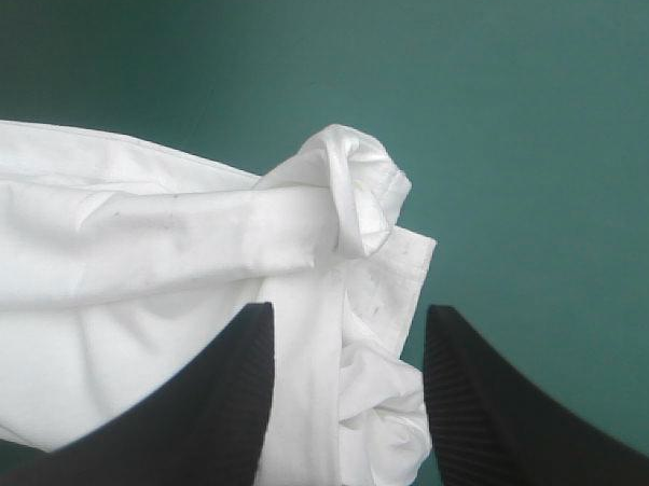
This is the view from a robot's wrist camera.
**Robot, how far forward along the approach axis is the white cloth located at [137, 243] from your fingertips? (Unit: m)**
about 0.125 m

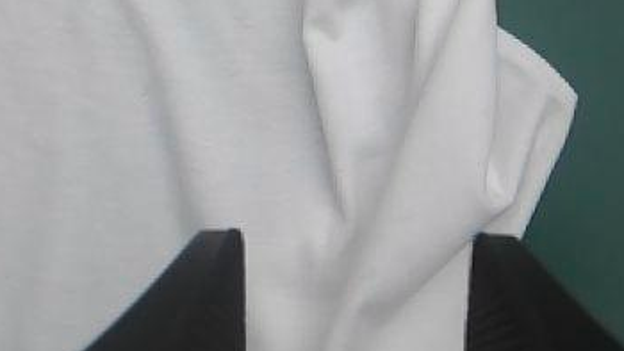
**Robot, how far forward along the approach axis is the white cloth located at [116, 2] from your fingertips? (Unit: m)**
about 0.246 m

